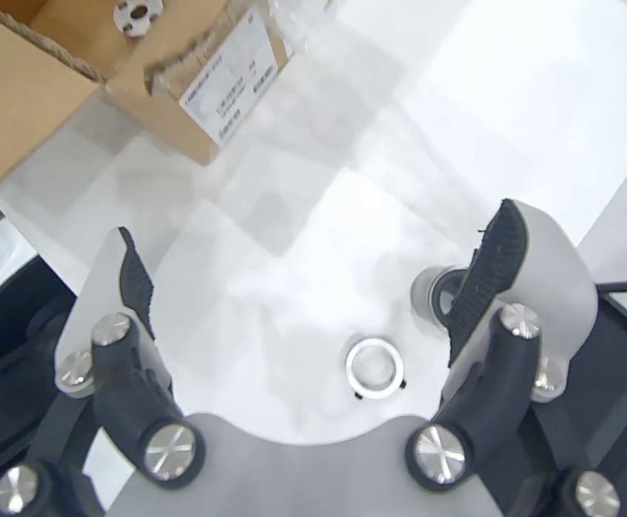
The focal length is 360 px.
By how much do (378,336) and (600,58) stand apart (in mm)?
350

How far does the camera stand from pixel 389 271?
327 mm

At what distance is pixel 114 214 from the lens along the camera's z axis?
36.2 centimetres

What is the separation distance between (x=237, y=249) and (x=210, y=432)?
0.290m

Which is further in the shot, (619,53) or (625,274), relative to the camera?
(625,274)

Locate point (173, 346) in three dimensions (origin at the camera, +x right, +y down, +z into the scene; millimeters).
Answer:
(-134, 83, 350)

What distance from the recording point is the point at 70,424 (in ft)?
0.262

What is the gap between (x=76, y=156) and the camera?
14.55 inches

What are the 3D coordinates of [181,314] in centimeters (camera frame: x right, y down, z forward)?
(-12.7, 5.4, 35.0)

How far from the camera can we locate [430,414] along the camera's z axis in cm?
31.8

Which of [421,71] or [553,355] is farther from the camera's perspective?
[421,71]

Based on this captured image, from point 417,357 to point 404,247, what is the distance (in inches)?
3.82

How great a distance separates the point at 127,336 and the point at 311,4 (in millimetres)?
348

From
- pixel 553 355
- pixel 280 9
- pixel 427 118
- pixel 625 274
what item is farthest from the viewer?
pixel 625 274

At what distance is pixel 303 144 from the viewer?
0.342 metres

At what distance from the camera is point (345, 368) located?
32.9 cm

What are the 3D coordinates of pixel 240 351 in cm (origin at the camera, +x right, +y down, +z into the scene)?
(-6.8, 8.5, 34.1)

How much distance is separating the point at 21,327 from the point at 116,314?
0.824 metres

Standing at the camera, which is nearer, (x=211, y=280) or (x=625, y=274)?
(x=211, y=280)

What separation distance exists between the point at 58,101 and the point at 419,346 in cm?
31.8

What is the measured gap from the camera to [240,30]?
25.3 cm

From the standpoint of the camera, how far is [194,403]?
1.130 ft

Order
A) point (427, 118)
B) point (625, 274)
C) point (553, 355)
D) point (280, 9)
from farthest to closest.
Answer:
point (625, 274) → point (427, 118) → point (280, 9) → point (553, 355)
